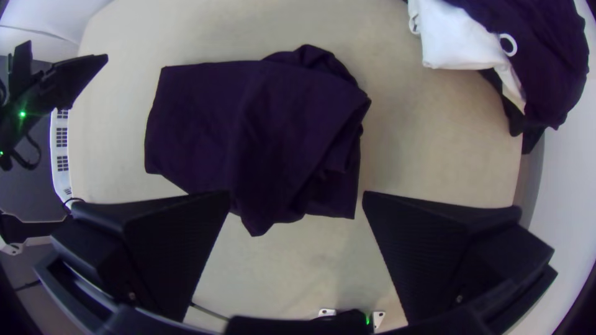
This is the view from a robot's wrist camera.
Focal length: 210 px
**Estimate the distance between the camera and the spot at pixel x=480, y=178. Report lengths in cm. A rough figure will do. Use a full sentence.**
Looking through the camera, the spot at pixel x=480, y=178 is about 22 centimeters away.

**Report the point-to-point distance between the spot at pixel x=480, y=178 and the spot at pixel x=308, y=229. Report lengths in cm. A rough figure will do. Use a full sentence.**
The distance from the spot at pixel x=480, y=178 to the spot at pixel x=308, y=229 is 27 centimeters.

**How far off is the spot at pixel x=426, y=54 from whoever took this picture? Report lengths in cm. A rough figure will do. Use a full sentence.**
From where the picture was taken, the spot at pixel x=426, y=54 is about 20 centimeters away.

**In this picture, how far from the camera is the spot at pixel x=308, y=229? Report lengths in cm. A rough figure will do. Use a full sentence.**
Along the camera's viewing axis, the spot at pixel x=308, y=229 is 27 centimeters out.

